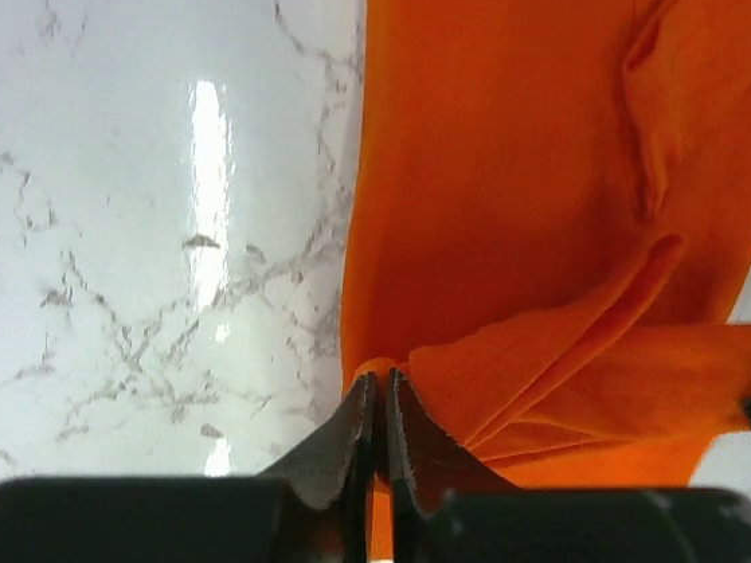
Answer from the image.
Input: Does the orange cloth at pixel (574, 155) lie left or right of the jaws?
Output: right
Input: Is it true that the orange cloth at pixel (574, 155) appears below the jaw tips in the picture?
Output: no
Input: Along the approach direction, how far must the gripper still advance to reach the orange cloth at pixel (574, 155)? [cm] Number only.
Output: 8.0
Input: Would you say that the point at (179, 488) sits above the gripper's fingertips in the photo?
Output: no
